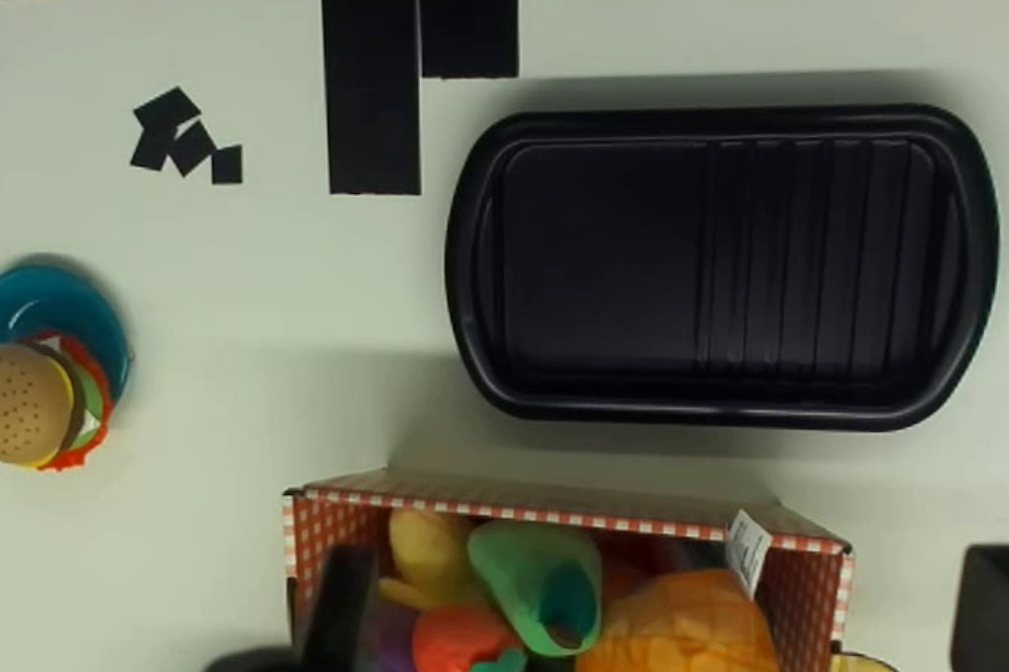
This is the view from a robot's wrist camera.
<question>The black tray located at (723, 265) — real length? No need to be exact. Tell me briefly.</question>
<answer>I make the black tray located at (723, 265) about 26 cm.</answer>
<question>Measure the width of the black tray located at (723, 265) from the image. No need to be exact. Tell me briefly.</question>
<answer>15 cm, roughly.</answer>
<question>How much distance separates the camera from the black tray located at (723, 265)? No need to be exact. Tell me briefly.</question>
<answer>Roughly 53 cm from the viewpoint.</answer>
